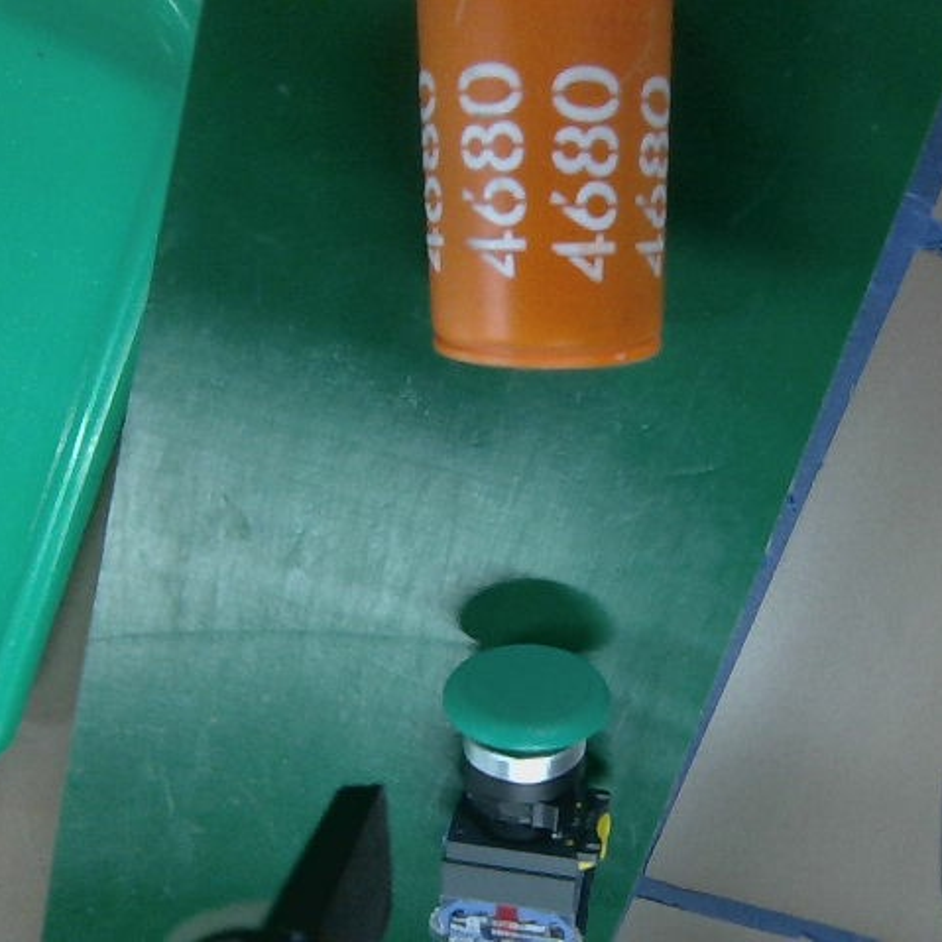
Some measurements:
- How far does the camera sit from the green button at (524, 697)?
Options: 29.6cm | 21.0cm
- 21.0cm
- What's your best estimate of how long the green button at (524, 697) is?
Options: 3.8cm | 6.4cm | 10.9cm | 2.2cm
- 3.8cm
